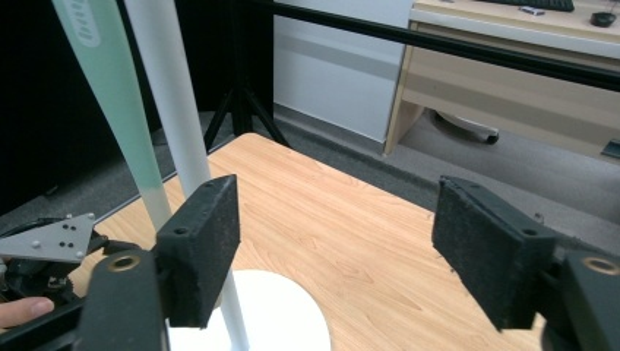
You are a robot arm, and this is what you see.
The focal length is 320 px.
### If you measured straight from the wooden desk @ (494, 89) to the pole @ (171, 94) with a ruler, what would you get? (Unit: inches)
54.7 inches.

### Let me know the depth of the wooden desk @ (494, 89). (Unit: inches)
49.1 inches.

### Between the point at (323, 224) and the point at (364, 145), what's the distance? (Unit: inches)
48.2 inches.

### Find the real distance, not the image one, between the point at (616, 146) and the point at (266, 185). (Unit: inches)
51.0 inches.

